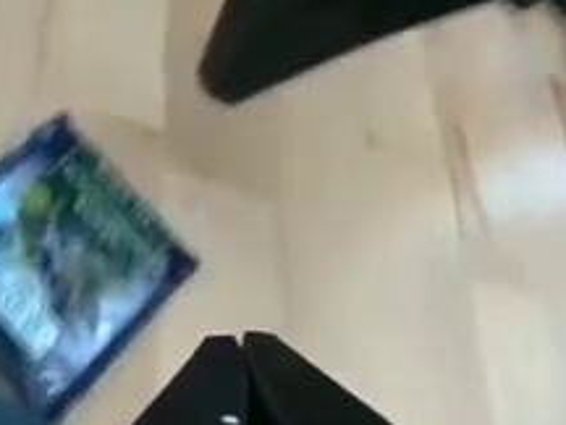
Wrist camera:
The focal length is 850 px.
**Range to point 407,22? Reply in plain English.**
Somewhere near 0.212 m.

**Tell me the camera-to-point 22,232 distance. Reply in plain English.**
It's about 0.236 m away.

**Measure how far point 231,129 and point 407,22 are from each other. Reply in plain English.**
Best guess: 0.110 m.

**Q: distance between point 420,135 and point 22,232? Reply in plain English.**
0.198 m

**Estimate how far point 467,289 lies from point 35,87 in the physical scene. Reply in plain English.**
Straight line: 0.188 m.

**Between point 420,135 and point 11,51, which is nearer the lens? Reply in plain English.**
Point 11,51 is nearer the lens.

